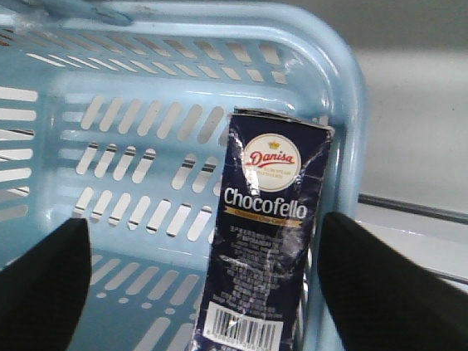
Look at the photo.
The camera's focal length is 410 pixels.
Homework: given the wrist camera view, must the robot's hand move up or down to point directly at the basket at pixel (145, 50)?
up

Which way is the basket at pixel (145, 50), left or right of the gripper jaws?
left

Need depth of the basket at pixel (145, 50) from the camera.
~233 millimetres

